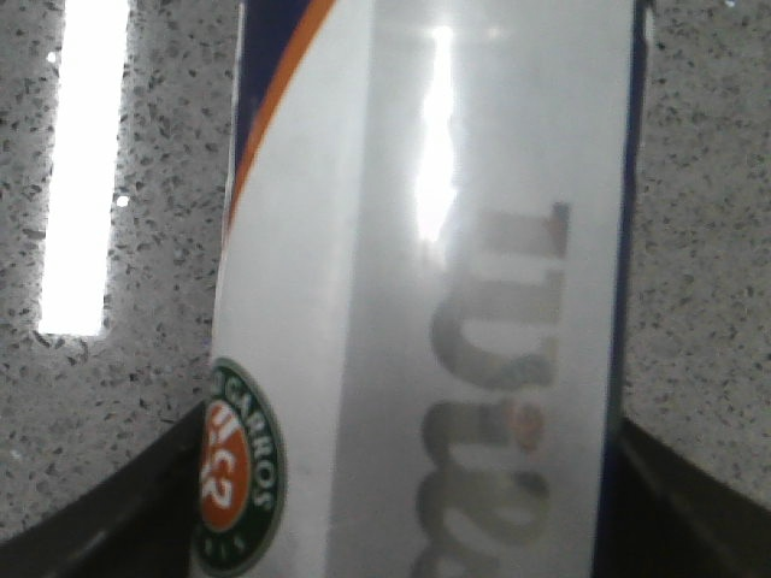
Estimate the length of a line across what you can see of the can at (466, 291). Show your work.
Actual span ~ 6.0 cm
Edge pixels: (218, 274), (620, 303)
Span in pixels = sqrt((620 - 218)**2 + (303 - 274)**2) = 403 px
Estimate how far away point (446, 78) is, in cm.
7.9
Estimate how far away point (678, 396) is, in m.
0.186
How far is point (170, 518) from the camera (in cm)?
8.6
